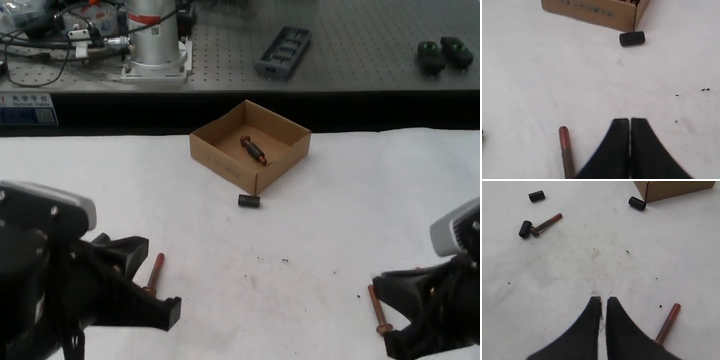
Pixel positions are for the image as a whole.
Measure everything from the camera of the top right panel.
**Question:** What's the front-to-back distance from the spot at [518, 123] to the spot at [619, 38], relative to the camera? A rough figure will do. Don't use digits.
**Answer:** eighty-one millimetres

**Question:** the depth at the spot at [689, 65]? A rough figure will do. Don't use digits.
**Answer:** three hundred seventy-one millimetres

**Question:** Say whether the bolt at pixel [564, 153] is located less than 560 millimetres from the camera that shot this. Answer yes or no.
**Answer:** yes

